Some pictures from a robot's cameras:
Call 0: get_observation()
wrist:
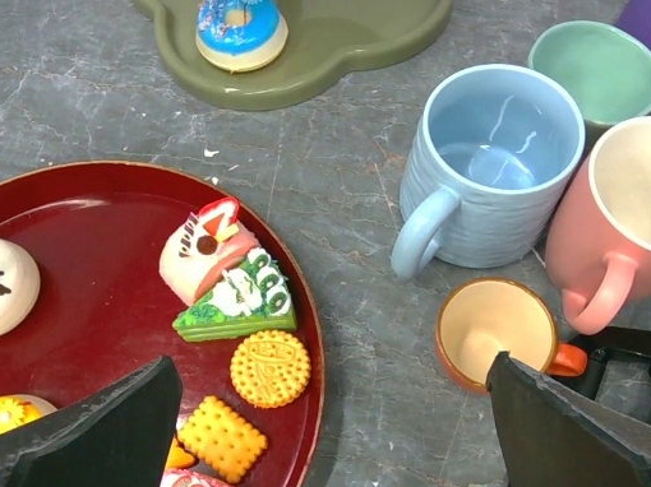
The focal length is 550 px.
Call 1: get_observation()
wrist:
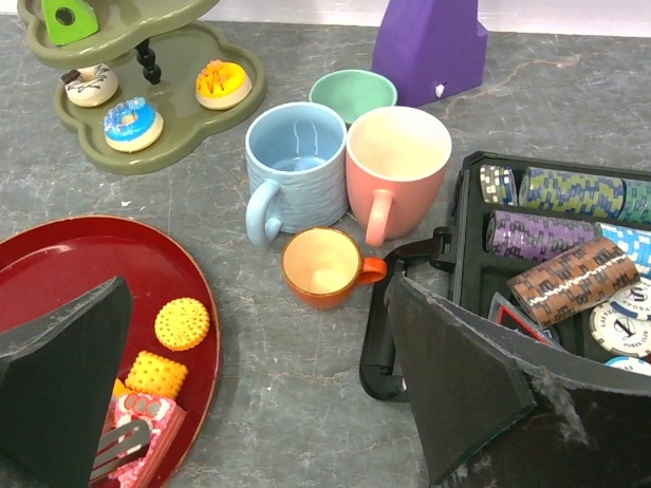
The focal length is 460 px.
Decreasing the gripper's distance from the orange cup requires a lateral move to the right.
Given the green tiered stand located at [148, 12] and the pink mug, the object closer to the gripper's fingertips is the pink mug.
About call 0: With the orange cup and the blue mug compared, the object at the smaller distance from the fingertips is the orange cup.
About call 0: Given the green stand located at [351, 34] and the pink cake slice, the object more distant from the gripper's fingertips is the green stand.
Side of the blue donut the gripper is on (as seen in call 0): right
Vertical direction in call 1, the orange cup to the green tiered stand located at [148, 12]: up.
